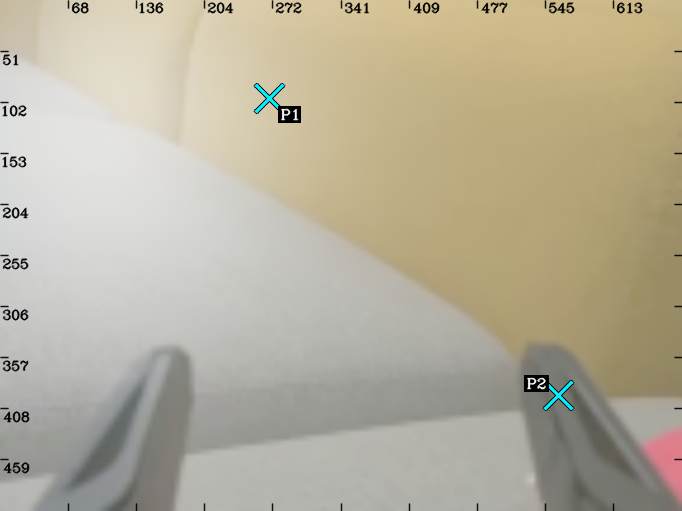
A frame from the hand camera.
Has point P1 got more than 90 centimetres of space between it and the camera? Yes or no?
Yes
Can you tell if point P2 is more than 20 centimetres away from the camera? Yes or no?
No
